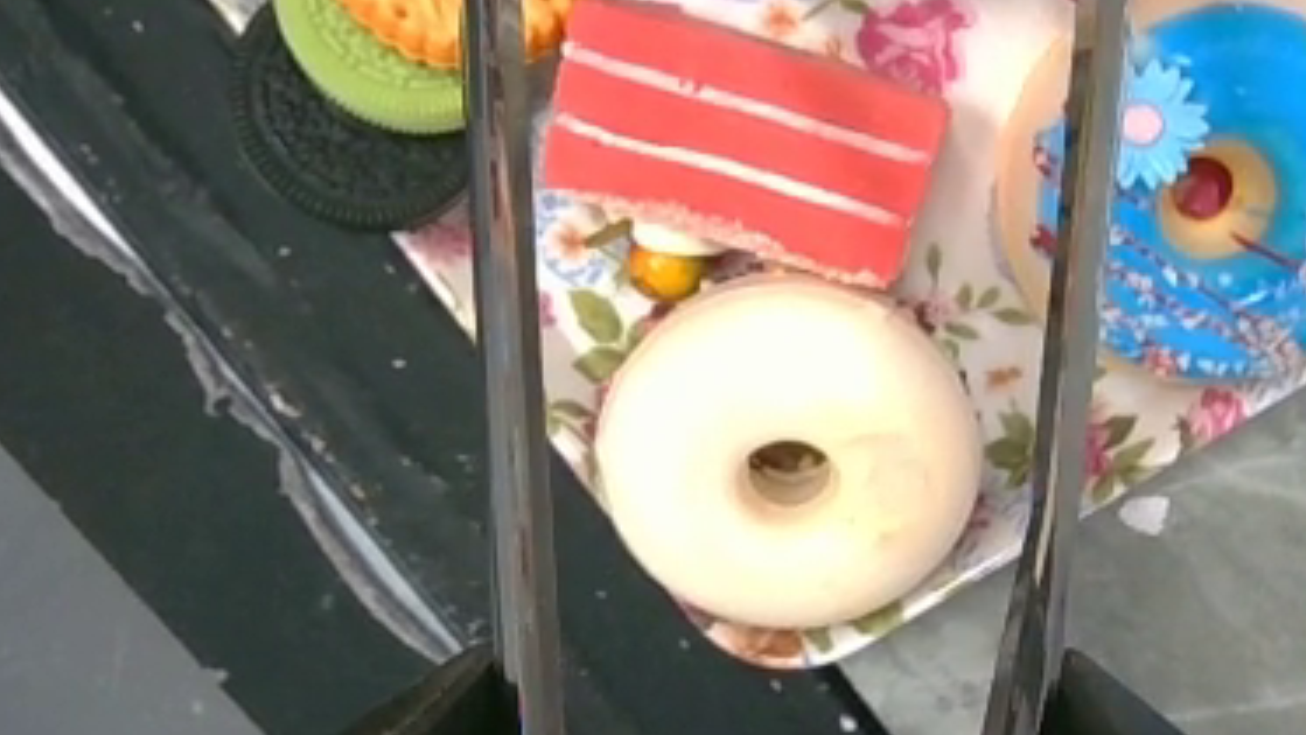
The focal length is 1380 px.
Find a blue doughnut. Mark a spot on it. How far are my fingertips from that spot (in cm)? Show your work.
Where the fingertips would meet: pixel (775, 675), depth ≈ 14.9 cm
Blue doughnut: pixel (1293, 92), depth ≈ 21.9 cm
Ahead = object depth - fingertip depth = 21.9 - 14.9 = 7.0 cm
Right of the fingertips ≈ 8.0 cm
Down from the fingertips ≈ -8.4 cm
Total distance = √(ahead² + right² + down²) = √(7.0² + 8.0² + (-8.4)²) = 13.5 cm
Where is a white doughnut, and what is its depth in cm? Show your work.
Pixel: (765, 530)
Edge pixels: (661, 327), (919, 584)
Size in pixels = √((919 - 661)² + (584 - 327)²) = 364 px
Real size ≈ 6.7 cm
Depth = focal length × real size / size in pixels = 1380 × 6.7 / 364 = 25.4 cm
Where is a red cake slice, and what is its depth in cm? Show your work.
Pixel: (740, 141)
Edge pixels: (559, 82), (923, 199)
Size in pixels = √((923 - 559)² + (199 - 82)²) = 382 px
Real size ≈ 6.5 cm
Depth = focal length × real size / size in pixels = 1380 × 6.5 / 382 = 23.5 cm
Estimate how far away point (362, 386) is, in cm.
28.6
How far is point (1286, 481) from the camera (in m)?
0.276
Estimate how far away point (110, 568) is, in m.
0.304
